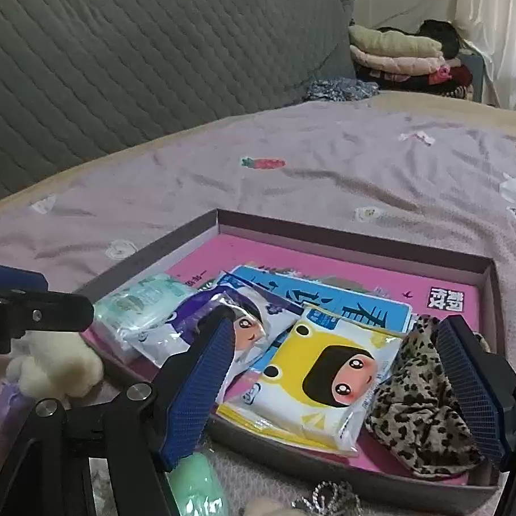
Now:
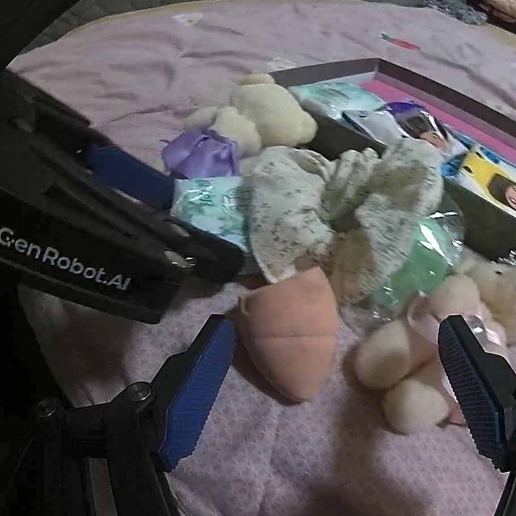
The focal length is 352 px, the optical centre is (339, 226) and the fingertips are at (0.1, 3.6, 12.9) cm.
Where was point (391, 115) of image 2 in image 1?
[173, 330]
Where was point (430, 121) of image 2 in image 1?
[236, 307]
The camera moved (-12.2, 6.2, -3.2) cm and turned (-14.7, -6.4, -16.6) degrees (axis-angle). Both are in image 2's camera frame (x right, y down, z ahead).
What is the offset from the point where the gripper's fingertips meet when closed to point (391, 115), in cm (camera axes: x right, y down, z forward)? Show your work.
Same point in image 1: (173, 330)
Lens distortion: too large to triangulate
Estimated depth ≈ 24.0 cm
Right of the camera ≈ 3.7 cm
Down from the camera ≈ -7.9 cm
From the fingertips = (right, down, depth) - fingertips = (3.7, -7.9, 24.0) - (0.1, 3.6, 12.9) = (3.6, -11.5, 11.1) cm
Between the fingers? no
